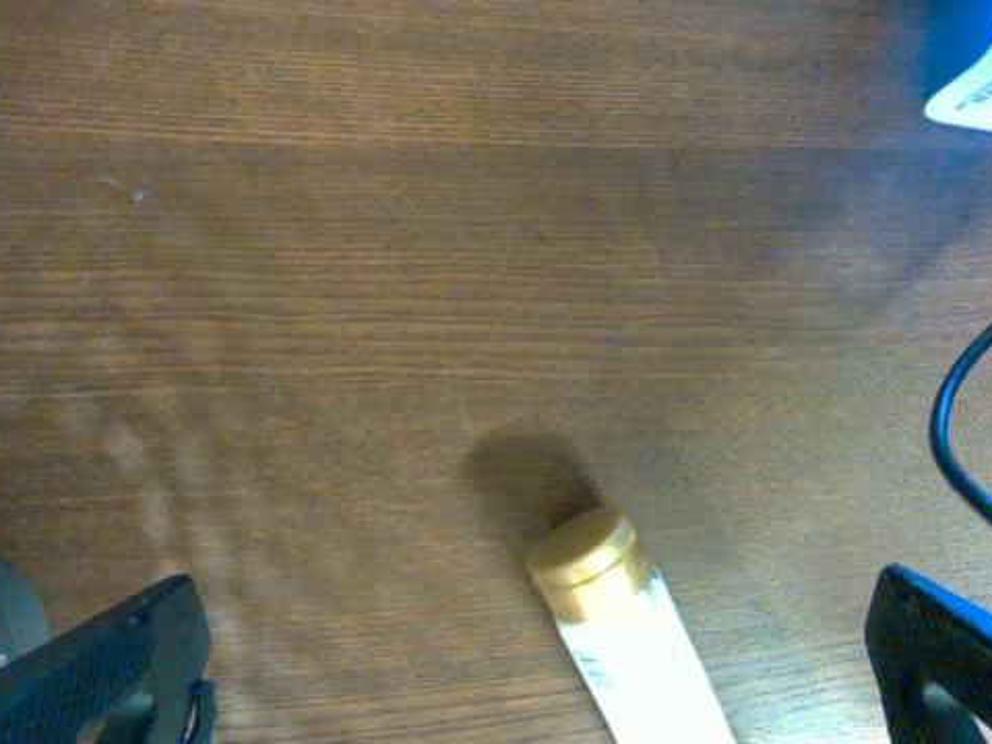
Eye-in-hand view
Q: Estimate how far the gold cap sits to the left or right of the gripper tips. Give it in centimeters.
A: right 2.0
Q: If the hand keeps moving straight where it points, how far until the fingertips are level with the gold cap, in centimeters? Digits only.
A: 13.1
